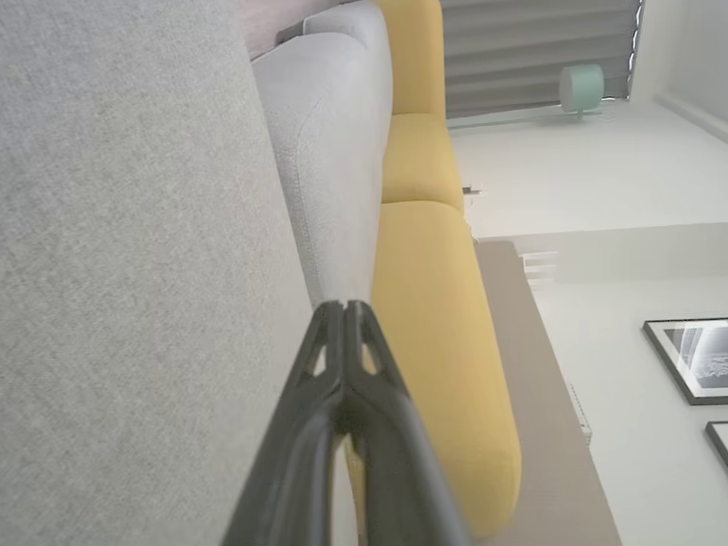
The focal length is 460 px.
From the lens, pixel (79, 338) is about 15.9 centimetres away.
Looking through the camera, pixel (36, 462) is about 14.0 centimetres away.
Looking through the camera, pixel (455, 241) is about 155.2 centimetres away.
